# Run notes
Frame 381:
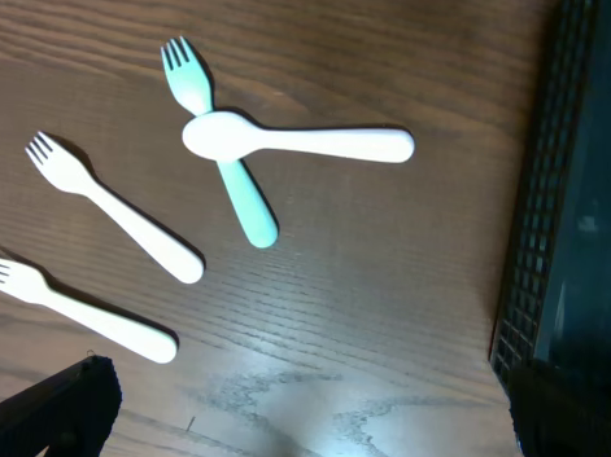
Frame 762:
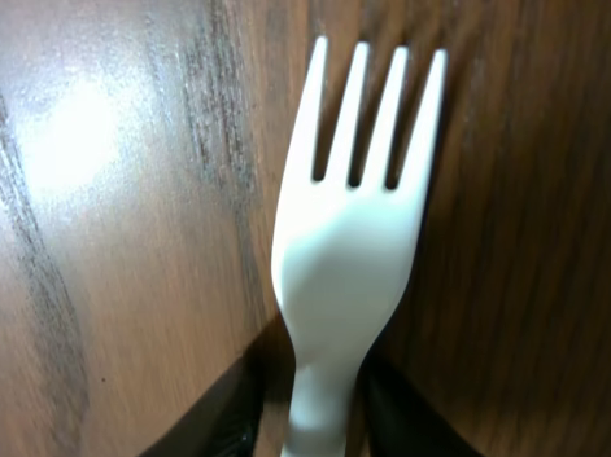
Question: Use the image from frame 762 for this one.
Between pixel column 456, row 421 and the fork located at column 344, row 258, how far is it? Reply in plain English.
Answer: Around 2.2 inches.

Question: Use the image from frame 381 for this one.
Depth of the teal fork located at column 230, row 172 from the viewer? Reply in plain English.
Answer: Roughly 11.7 inches.

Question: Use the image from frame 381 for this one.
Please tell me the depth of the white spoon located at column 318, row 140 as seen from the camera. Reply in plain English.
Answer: That's 11.6 inches.

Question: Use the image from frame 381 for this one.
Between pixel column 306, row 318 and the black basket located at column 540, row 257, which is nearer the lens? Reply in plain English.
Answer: The closer one is the black basket located at column 540, row 257.

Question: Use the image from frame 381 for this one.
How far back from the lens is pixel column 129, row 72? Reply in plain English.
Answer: Estimated at 11.8 inches.

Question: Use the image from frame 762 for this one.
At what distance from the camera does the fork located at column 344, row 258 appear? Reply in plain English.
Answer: Maybe 2.9 inches.

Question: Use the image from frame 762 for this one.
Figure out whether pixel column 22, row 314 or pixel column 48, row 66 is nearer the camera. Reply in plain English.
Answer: Pixel column 48, row 66 is closer to the camera.

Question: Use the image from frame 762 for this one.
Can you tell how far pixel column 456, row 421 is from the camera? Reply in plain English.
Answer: That's 3.9 inches.

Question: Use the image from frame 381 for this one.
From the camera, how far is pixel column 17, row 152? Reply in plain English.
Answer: The depth is 12.2 inches.

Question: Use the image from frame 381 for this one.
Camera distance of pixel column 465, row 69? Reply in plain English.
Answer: I'd say 11.2 inches.

